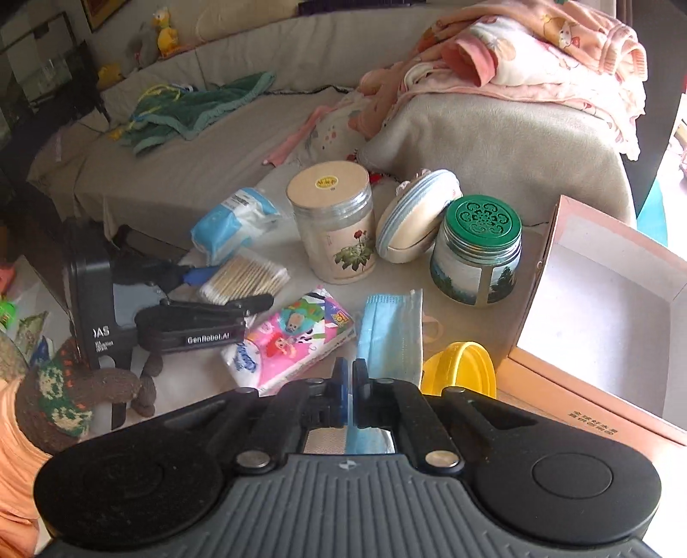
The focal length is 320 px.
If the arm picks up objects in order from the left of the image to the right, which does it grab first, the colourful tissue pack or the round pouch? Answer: the colourful tissue pack
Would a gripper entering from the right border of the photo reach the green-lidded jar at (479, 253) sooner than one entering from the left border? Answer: yes
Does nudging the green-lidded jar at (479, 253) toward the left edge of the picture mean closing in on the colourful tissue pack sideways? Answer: yes
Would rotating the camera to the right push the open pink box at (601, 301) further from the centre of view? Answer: no
